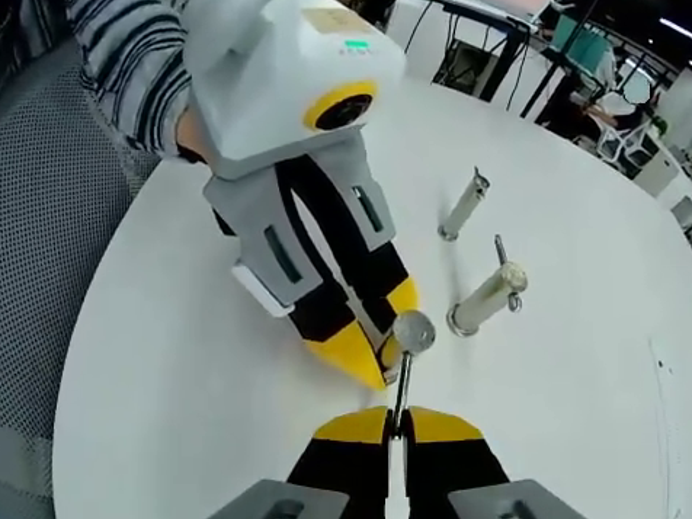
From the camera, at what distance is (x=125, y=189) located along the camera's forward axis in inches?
9.01

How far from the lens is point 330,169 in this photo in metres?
0.14

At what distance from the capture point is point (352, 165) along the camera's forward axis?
5.95 inches

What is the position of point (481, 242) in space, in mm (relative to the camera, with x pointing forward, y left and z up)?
(252, -119, 16)

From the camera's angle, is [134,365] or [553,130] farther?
[553,130]

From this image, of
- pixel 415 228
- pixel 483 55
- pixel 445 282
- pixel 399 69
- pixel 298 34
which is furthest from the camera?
pixel 483 55

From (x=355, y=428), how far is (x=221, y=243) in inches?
6.38

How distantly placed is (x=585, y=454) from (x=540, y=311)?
135mm

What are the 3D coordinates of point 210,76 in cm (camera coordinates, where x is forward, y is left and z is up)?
(8.2, 4.7, 6.1)

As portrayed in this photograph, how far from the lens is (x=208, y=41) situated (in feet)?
0.24

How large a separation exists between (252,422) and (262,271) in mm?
89

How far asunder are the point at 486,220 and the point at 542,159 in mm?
237

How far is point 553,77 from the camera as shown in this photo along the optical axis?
133.9cm

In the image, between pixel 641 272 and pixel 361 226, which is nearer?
pixel 361 226

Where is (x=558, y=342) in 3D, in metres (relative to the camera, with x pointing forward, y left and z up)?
(0.207, -0.178, -0.070)

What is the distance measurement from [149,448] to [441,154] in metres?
0.37

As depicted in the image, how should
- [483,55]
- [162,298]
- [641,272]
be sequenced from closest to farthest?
1. [162,298]
2. [641,272]
3. [483,55]

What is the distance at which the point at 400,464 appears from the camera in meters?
0.14

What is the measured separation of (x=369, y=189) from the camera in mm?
155

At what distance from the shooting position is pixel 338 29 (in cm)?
7.5

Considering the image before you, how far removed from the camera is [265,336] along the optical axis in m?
0.18

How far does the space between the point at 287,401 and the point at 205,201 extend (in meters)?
0.16

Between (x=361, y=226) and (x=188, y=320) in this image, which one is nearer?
(x=361, y=226)
